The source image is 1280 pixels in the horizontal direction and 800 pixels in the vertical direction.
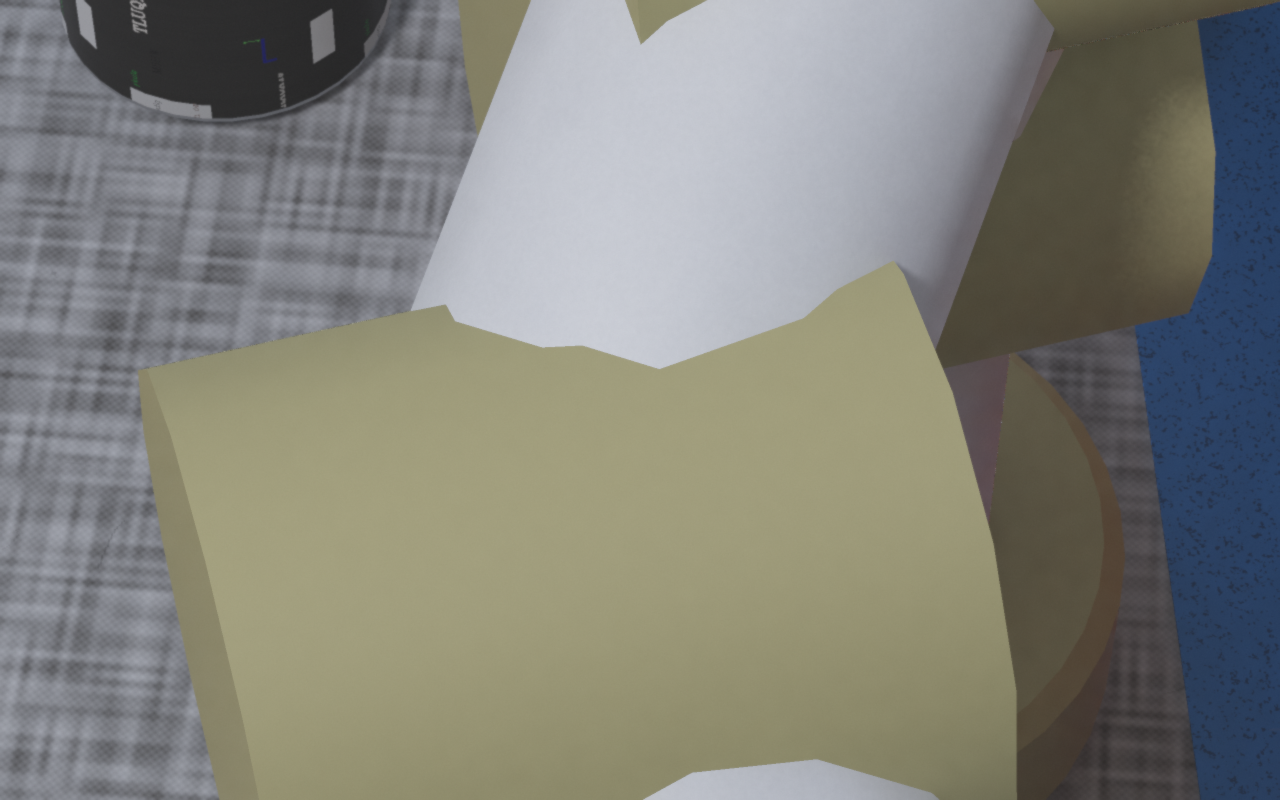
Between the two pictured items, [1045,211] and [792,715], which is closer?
[792,715]

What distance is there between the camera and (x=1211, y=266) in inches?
33.01

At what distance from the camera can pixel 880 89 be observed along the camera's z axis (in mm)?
550

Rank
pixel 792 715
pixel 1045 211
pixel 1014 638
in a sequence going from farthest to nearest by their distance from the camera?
pixel 1014 638, pixel 1045 211, pixel 792 715

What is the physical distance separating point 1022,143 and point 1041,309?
31mm

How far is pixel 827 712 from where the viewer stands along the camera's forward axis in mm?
536

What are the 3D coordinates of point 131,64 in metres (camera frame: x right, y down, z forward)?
(-0.099, -0.065, 0.847)

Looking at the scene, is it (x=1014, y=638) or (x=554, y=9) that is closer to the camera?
(x=554, y=9)

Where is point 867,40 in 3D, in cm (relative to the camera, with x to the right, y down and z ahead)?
(2.9, -4.5, 55.0)

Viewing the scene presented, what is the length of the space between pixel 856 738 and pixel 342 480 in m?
0.071

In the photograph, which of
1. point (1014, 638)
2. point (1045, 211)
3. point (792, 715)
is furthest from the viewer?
point (1014, 638)

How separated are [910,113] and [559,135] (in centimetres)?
4.5

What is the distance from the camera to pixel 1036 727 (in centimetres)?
73.8

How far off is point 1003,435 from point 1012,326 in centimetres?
11.6

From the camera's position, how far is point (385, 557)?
1.727ft

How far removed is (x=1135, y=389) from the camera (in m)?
0.822

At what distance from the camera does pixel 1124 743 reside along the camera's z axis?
0.774 metres

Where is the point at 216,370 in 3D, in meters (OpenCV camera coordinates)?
(-0.053, -0.004, 0.550)

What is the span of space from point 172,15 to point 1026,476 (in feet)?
0.624

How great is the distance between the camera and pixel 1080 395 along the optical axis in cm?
82.1

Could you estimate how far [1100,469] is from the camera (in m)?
0.770

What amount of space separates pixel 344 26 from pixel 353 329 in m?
0.302
